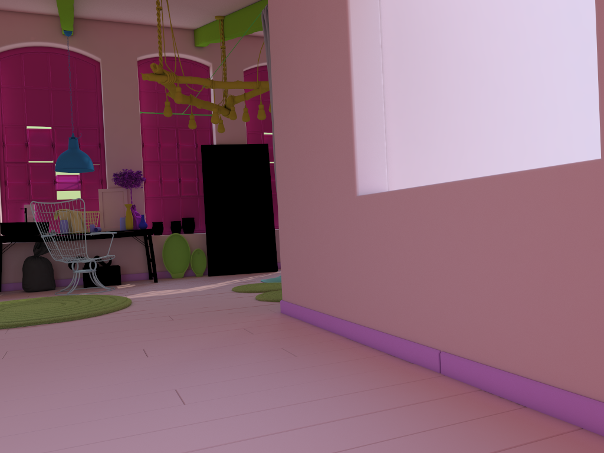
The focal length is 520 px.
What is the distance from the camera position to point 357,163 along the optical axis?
327cm

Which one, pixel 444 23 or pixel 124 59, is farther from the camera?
pixel 124 59

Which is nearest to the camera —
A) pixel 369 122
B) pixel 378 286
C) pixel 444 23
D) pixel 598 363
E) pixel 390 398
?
pixel 598 363

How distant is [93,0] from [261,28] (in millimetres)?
2207

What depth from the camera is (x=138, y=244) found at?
8426 mm

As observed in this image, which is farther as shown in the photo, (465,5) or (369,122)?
(465,5)

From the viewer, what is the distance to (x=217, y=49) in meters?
8.95

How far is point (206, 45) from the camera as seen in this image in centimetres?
853

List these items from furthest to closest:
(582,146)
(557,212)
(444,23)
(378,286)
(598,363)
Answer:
(582,146)
(444,23)
(378,286)
(557,212)
(598,363)

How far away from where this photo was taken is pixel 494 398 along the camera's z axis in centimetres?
218

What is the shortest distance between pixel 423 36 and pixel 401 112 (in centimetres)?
56

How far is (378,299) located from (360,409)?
1.04m

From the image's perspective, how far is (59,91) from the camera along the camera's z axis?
26.9 ft

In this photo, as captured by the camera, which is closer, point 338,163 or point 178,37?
point 338,163

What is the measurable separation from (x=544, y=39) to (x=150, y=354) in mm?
3661

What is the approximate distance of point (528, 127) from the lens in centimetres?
393

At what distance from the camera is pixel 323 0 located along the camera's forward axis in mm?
3552

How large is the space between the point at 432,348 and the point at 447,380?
0.68ft

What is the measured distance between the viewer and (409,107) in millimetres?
3515

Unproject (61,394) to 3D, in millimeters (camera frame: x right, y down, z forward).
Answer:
(-1155, 780, 2513)

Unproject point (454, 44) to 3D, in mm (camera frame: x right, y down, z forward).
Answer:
(1068, -1317, 3666)

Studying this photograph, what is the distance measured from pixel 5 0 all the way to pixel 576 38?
21.9ft

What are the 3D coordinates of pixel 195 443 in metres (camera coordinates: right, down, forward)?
(-0.38, 0.75, 1.86)
